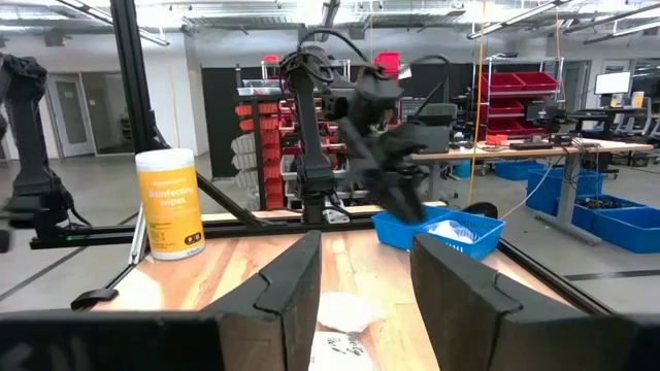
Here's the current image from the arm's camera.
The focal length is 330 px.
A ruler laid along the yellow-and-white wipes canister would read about 218 mm.
